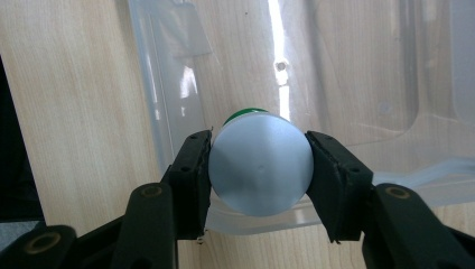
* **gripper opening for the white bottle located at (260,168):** 4 centimetres
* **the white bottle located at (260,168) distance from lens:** 9 centimetres
